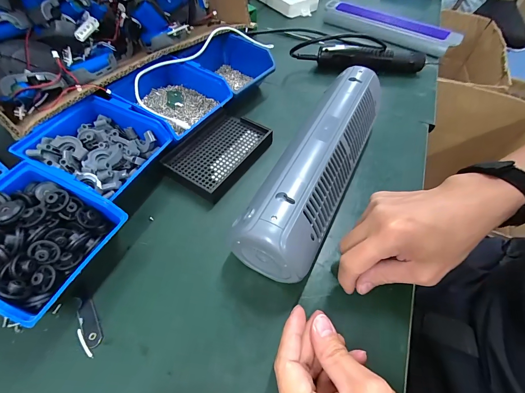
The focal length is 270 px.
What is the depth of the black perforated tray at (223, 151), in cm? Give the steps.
Edges: (248, 119), (184, 185)
Physical size ≈ 12.8 cm
Apparent size = √((248 - 184)² + (185 - 119)²) = 92 px
Distance from the camera = focal length · physical size / apparent size = 270 · 12.8 / 92 = 37.6 cm
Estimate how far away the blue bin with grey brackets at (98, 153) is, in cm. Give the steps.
Edges: (9, 151), (170, 137)
Physical size ≈ 19.7 cm
Apparent size = √((170 - 9)² + (151 - 137)²) = 162 px
Distance from the camera = focal length · physical size / apparent size = 270 · 19.7 / 162 = 32.8 cm
